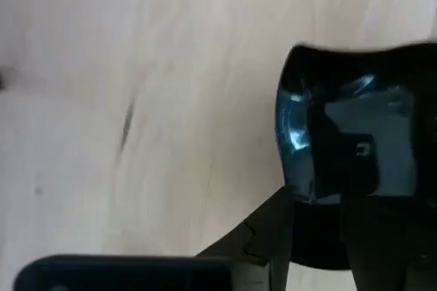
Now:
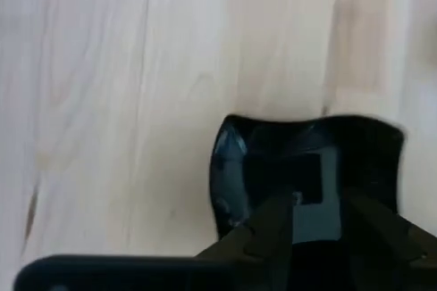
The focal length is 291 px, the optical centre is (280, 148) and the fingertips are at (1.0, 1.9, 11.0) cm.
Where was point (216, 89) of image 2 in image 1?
[316, 13]
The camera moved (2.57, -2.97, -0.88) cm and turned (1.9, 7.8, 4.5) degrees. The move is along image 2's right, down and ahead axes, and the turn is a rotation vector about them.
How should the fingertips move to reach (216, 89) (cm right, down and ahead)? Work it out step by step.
Same point in image 1: (316, 13)
Lens distortion: small
Corrected for the turn = (316, 13) rotated by (-1.9, -7.8, -4.5) degrees = (266, 24)
Shift in y = 24 - 89 = -65 px
Pixels from centre = 24 - 148 = -124 px
Depth = (focal length · move down - pixels from centre · move ahead) / shift = (291 · (-2.97) - (-124) · (-0.88)) / (-65) = (-864.27 - 109.12) / (-65) = -973.39 / (-65) = 15.0 cm
Right of the camera = (x - centre x) · depth / focal length = (216 - 280) · 15.0 / 291 = -3.3 cm
Down from the camera = (y - centre y) · depth / focal length = (89 - 148) · 15.0 / 291 = -3.0 cm
Offset = (right, down, depth) - fingertips = (-3.3, -3.0, 15.0) - (1.0, 1.9, 11.0) = (-4.3, -4.9, 4.0) cm
Between the fingers? no
